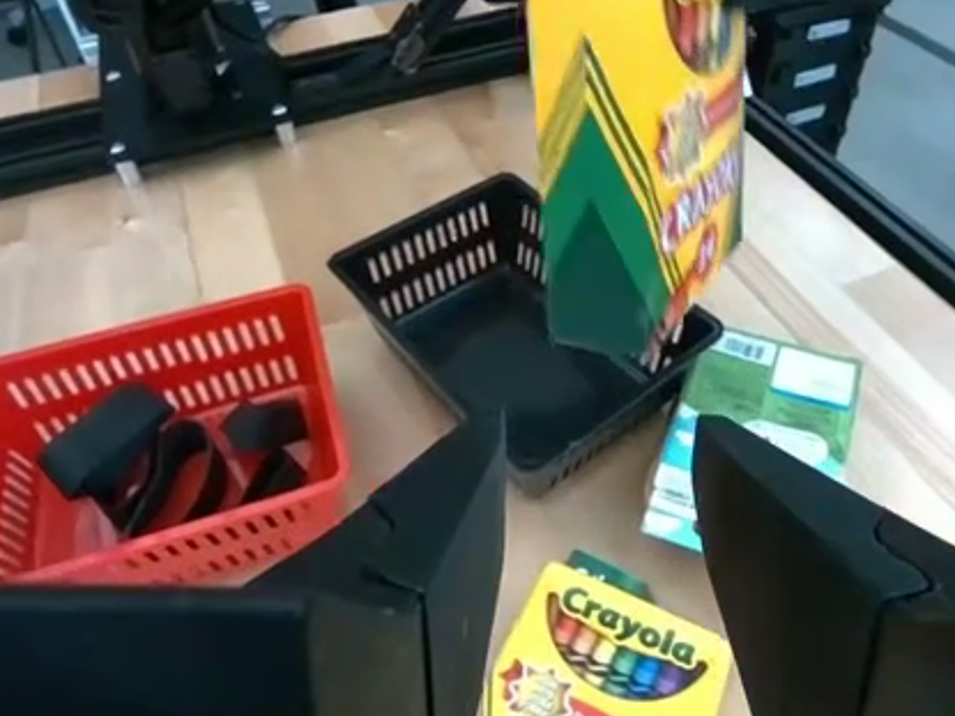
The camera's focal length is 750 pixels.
(1) In this wrist-cam shot, should you move up or down to point straight at the yellow-and-green crayon box @ 606,659?
Solution: down
(2) From the fingertips, how far forward (along the gripper axis) is the black basket @ 442,275? (in centimeters)
Solution: 29.2
(3) The red basket @ 228,353 sideways from the fingers: how far? (in centimeters) Positive means right.
Solution: -14.6
(4) how far in front of the tool tip is the yellow-and-green crayon box @ 606,659, along the approach
(in centimeters)
Solution: 9.5
(5) In this wrist-cam shot, is the yellow-and-green crayon box @ 606,659 on the left or the right side of the fingers?
Solution: right
